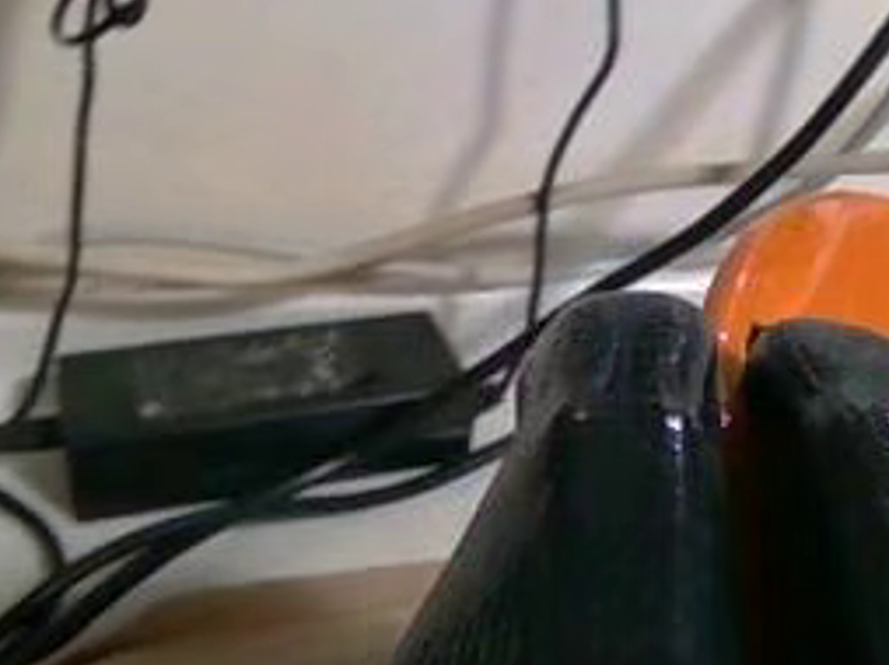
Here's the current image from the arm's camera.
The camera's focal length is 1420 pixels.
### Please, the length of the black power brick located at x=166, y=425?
Approximately 119 mm.

